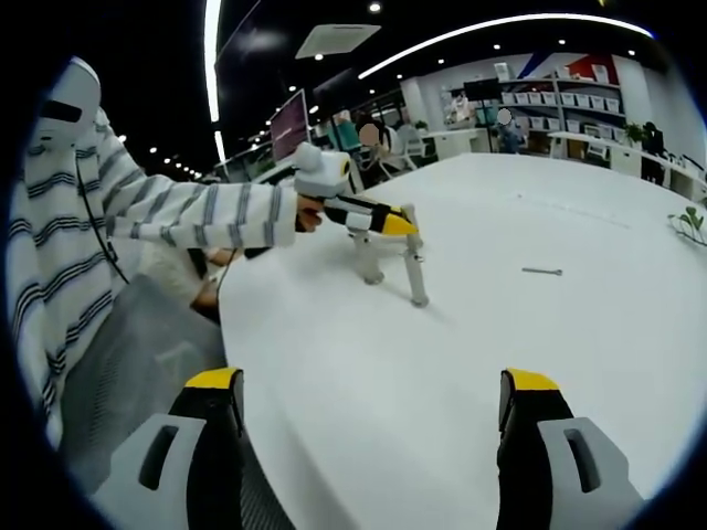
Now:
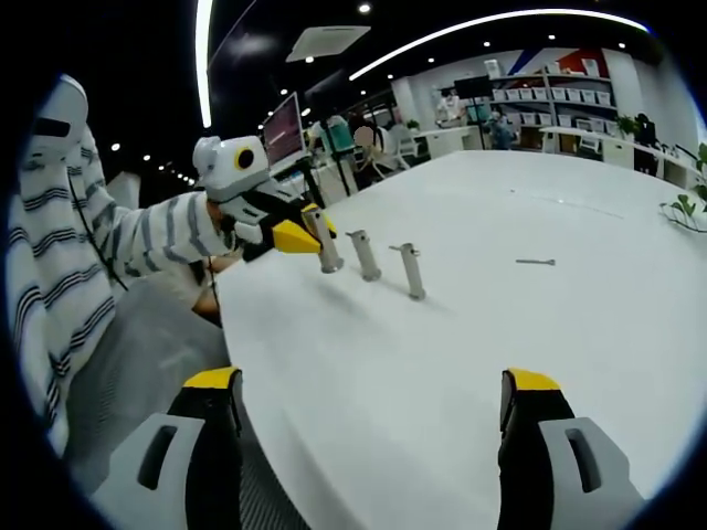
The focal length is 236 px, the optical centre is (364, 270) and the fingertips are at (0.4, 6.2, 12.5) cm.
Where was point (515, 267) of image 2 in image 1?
[520, 276]
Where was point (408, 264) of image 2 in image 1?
[411, 270]
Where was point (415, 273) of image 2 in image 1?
[419, 279]
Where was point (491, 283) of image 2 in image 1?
[495, 291]
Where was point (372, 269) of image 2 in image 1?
[375, 273]
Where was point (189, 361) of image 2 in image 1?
[186, 357]
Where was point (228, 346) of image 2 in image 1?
[224, 344]
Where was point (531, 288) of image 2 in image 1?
[536, 298]
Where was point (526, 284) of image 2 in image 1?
[530, 292]
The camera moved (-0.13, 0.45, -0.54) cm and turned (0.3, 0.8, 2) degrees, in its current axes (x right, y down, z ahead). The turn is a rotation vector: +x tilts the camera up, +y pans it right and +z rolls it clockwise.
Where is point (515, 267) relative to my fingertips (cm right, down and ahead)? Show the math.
Match in image 1: (520, 276)
Lens distortion: too large to triangulate
Estimated depth ≈ 23.6 cm
Right of the camera ≈ 17.7 cm
Down from the camera ≈ -0.4 cm
From the fingertips = (right, down, depth) - fingertips = (17.7, -0.4, 23.6) - (0.4, 6.2, 12.5) = (17.3, -6.6, 11.1) cm
Would the fingertips close on that exact spot? no
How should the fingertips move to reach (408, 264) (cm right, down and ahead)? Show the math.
Match in image 1: (411, 270)
Lens distortion: small
With the camera's turn undone = (411, 270) rotated by (-0.3, -0.8, -2) degrees = (408, 270)
Disparity in y = 270 - 264 = 6 px, too small to triangulate
Estimated depth ≈ 22.8 cm
Right of the camera = (x - centre x) × depth / focal length = (408 - 364) × 22.8 / 236 = 4.3 cm
Down from the camera = (y - centre y) × depth / focal length = (264 - 270) × 22.8 / 236 = -0.6 cm
From the fingertips = (right, down, depth) - fingertips = (4.3, -0.6, 22.8) - (0.4, 6.2, 12.5) = (3.9, -6.8, 10.3) cm
Would the fingertips close on that exact spot? no
